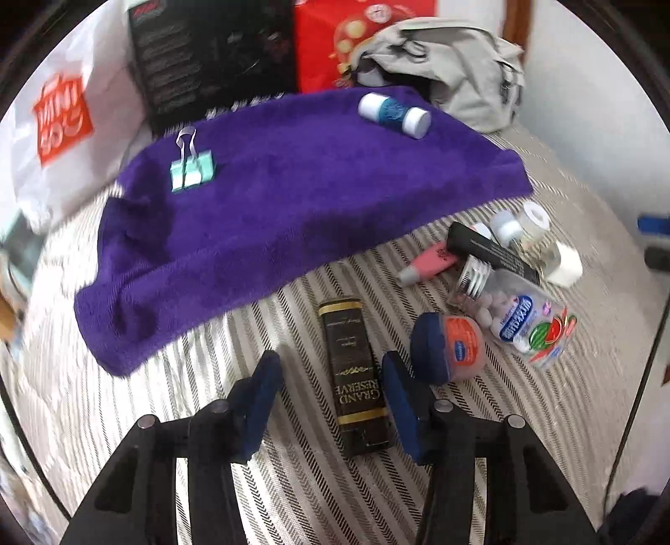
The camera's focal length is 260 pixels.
[request] Point <412, 267> — depth?
[reply] about 142 millimetres
[request] So how far away from us is point <335, 108> in this picture?
[reply] about 252 millimetres
[request] how far away is point <141, 153> from the camera in this shot
[reply] about 187 millimetres
[request] Distance of point <501, 447> relative to point <412, 267>?
[reply] about 107 millimetres
[request] What is the true 3D distance from point <335, 108> to point <339, 319>?
[reply] about 263 millimetres
[request] Estimate the distance between the camera and point <339, 319>.
[reply] about 128 millimetres
[request] Please compute the straight-line distance between point <490, 468> and point <141, 153>.
[reply] about 346 millimetres
